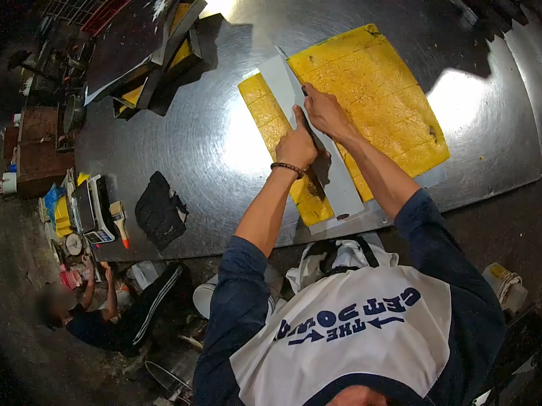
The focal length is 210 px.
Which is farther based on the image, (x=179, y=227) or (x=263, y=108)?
(x=179, y=227)

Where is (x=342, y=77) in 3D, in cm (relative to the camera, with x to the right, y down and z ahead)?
(16.9, -30.8, 41.8)

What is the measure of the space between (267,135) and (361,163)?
0.25m

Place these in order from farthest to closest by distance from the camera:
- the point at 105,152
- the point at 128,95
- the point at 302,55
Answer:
the point at 105,152 > the point at 128,95 > the point at 302,55

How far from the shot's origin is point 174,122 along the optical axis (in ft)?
1.97

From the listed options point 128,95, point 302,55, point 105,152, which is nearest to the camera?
point 302,55

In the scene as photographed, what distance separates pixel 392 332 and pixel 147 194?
2.605ft

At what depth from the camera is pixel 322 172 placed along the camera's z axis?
46.0 cm

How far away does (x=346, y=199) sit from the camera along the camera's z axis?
1.474ft

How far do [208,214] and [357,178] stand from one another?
0.44m

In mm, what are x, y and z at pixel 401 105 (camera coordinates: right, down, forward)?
(313, -239, 392)

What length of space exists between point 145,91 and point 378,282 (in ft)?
2.52

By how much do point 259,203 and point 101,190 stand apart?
34.54 inches

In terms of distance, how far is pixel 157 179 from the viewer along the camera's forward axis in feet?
2.14

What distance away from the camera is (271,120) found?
0.49 metres

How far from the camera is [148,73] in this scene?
45.6 cm

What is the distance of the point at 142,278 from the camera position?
1461mm

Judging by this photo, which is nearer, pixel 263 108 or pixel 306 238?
pixel 263 108

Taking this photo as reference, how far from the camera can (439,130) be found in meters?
0.37

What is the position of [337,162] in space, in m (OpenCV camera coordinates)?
(0.149, -0.091, 0.444)

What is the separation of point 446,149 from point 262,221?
0.48m

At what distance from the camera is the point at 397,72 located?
0.37 metres

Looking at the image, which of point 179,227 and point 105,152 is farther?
point 105,152
